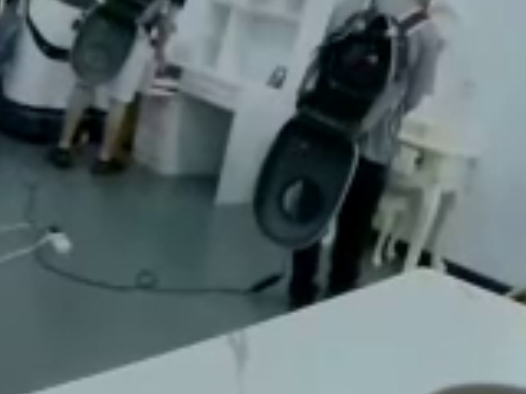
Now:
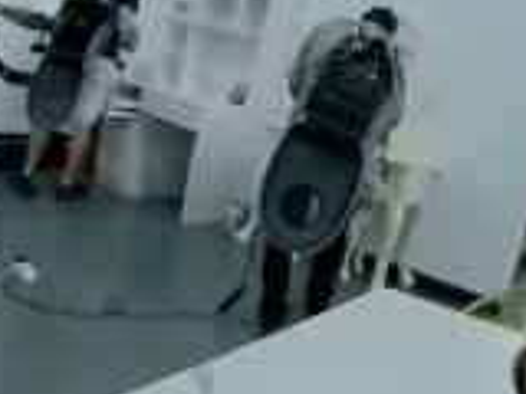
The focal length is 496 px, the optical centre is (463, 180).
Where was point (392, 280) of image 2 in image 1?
[426, 266]
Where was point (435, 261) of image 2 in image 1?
[467, 249]
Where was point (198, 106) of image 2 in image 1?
[236, 87]
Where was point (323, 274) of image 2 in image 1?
[347, 259]
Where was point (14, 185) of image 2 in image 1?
[52, 158]
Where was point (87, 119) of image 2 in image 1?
[124, 96]
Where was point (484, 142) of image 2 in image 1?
[522, 133]
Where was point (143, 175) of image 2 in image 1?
[180, 153]
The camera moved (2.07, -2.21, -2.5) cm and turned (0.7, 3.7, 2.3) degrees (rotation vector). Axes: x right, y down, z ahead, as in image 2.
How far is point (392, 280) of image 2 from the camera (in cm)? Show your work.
In image 1: (426, 266)
Lens distortion: small
Corrected for the turn = (426, 266) rotated by (-0.7, -3.7, -2.3) degrees = (397, 275)
Disparity in x = 397 - 392 = 5 px, too small to triangulate
Estimated depth ≈ 289.5 cm
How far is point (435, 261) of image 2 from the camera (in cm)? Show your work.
In image 1: (467, 249)
Lens distortion: small
Corrected for the turn = (467, 249) rotated by (-0.7, -3.7, -2.3) degrees = (438, 256)
Disparity in y = 256 - 261 = -5 px, too small to triangulate
Estimated depth ≈ 291.3 cm
